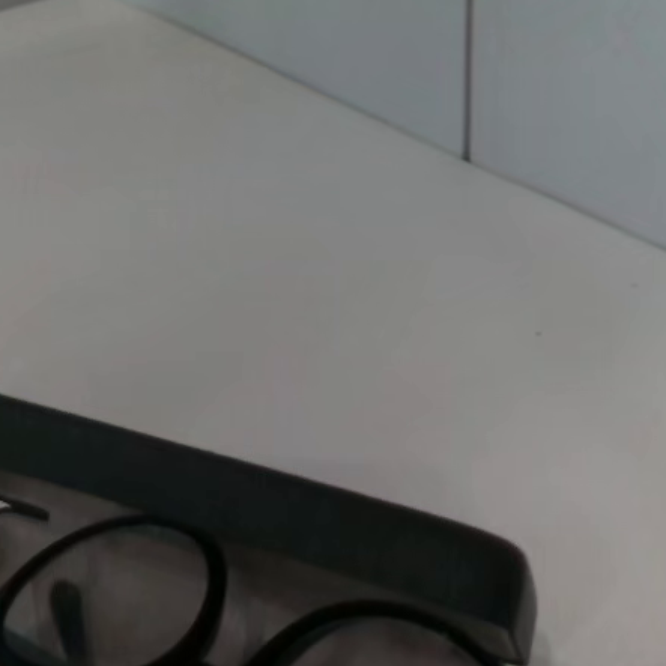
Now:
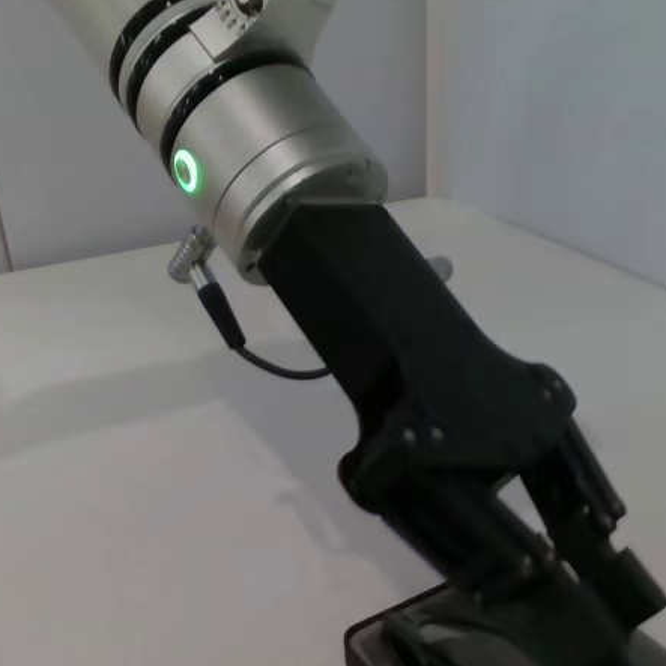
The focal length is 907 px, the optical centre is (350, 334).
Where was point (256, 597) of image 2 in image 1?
out of view
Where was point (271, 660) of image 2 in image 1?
out of view
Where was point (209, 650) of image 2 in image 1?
out of view
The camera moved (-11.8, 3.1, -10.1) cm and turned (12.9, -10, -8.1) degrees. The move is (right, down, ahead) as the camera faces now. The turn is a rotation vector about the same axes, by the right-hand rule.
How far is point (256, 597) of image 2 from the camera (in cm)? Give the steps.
In image 1: out of view, so can't triangulate
Depth ≈ 45.6 cm
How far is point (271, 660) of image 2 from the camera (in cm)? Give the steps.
In image 1: out of view, so can't triangulate
Depth ≈ 42.0 cm
